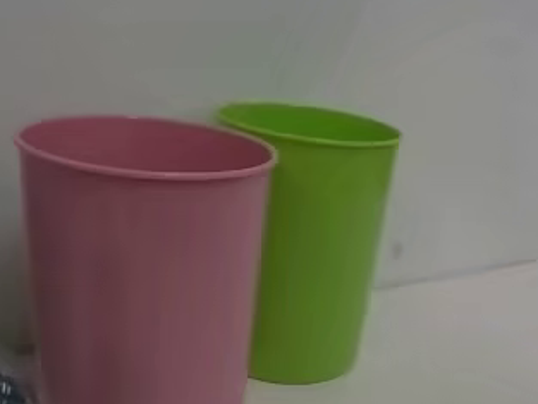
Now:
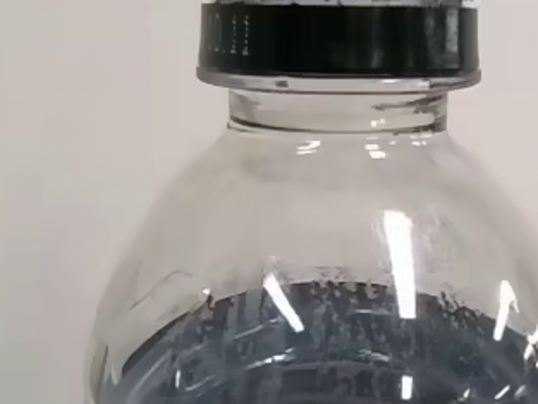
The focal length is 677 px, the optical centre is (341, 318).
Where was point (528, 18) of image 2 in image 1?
out of view
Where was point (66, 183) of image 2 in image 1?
out of view
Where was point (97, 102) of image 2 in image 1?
out of view
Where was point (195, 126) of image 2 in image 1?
out of view
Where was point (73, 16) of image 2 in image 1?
out of view
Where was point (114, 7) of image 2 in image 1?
out of view
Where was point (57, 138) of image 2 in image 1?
out of view
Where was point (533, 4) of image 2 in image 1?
out of view
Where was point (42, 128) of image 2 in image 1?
out of view
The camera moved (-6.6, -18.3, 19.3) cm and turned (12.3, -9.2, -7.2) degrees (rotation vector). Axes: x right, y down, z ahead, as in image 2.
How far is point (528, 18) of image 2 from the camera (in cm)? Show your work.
In image 1: out of view, so can't triangulate
Depth by eye ≈ 36.0 cm
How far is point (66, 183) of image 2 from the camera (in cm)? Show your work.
In image 1: out of view, so can't triangulate
Depth by eye ≈ 29.1 cm
